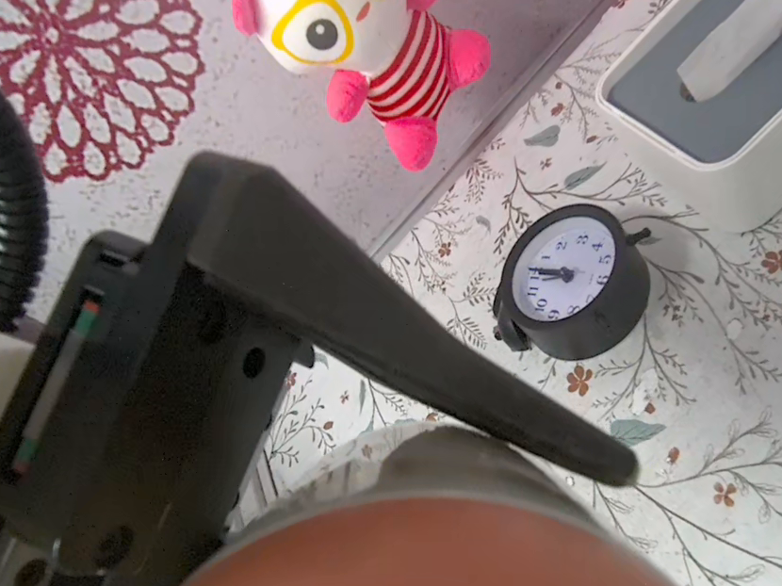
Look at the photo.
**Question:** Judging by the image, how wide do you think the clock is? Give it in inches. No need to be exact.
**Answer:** around 4 in

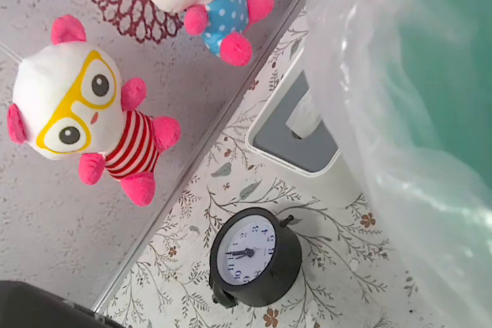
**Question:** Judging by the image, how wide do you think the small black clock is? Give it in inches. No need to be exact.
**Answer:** around 4 in

